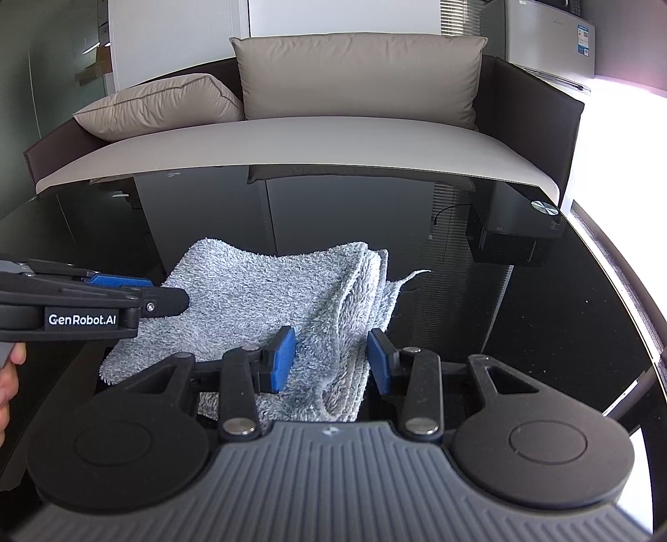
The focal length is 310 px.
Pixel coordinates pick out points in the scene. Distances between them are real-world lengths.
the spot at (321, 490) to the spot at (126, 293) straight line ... 14.0 centimeters
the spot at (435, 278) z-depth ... 22.3 centimeters
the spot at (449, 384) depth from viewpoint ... 8.4 centimeters
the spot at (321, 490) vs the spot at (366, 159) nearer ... The spot at (321, 490)
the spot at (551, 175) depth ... 57.3 centimeters
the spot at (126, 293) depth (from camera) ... 13.3 centimeters
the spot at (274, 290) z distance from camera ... 17.4 centimeters
